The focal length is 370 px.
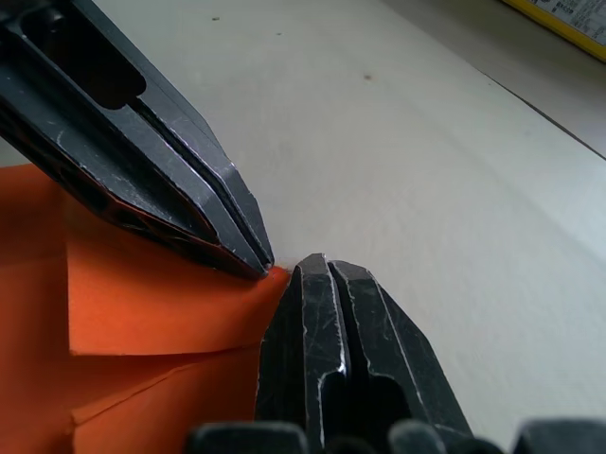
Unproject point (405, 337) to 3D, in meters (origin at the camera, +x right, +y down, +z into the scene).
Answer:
(0.018, 0.020, 0.066)

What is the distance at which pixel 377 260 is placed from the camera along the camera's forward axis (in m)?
0.109

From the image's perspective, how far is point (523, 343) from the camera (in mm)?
96

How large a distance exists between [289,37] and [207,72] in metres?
0.047

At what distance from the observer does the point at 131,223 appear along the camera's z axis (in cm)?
8.8

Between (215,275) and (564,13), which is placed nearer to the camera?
(215,275)

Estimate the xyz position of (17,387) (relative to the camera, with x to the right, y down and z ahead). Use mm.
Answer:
(-61, 35, 79)

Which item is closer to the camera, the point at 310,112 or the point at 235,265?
the point at 235,265

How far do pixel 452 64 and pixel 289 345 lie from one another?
16.7 centimetres

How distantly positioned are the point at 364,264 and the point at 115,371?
0.069 metres

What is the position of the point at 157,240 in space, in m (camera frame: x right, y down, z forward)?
(-0.037, 0.004, 0.095)

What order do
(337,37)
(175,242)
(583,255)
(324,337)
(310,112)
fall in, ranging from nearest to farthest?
(324,337) < (175,242) < (583,255) < (310,112) < (337,37)

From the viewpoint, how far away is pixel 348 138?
13.8 centimetres

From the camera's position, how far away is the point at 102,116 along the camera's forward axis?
7.6 cm

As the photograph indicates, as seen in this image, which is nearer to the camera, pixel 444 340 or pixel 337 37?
pixel 444 340

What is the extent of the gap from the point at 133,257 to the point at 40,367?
0.031 meters

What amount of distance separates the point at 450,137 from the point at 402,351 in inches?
4.21

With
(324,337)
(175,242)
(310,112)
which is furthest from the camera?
(310,112)

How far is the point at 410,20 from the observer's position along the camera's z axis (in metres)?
0.196

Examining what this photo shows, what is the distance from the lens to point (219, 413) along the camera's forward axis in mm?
82

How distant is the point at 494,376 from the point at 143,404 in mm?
82

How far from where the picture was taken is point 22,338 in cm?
8.4

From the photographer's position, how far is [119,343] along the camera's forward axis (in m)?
0.080
